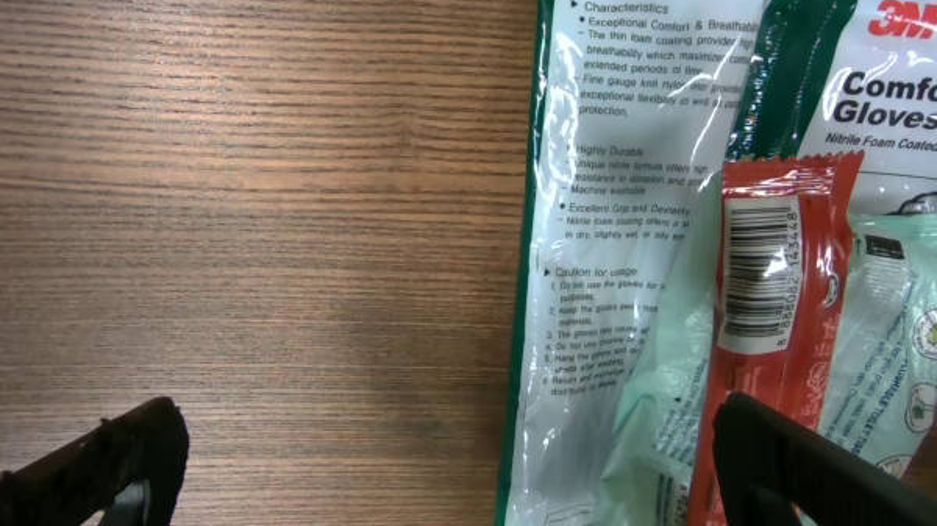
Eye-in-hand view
If a hook dragged the red pack horizontally until it lined up with the picture's centre, would it move right or left? -> left
Gripper's leading side when heading for the package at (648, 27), camera view: left or right? -> right
A caption banner slides in from one edge of the photo. From which edge, top or bottom, must it come to cover the red pack before the package? -> bottom
With y measured downward from the top of the image, whose center has the higher y number, the package or the red pack? -> the red pack
